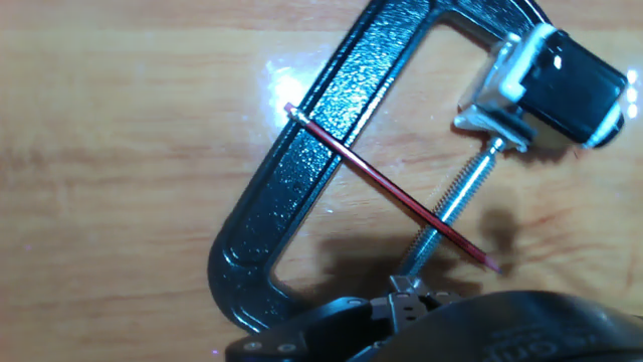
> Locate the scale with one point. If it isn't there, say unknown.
unknown
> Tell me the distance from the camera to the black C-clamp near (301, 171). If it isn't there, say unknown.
31.4cm
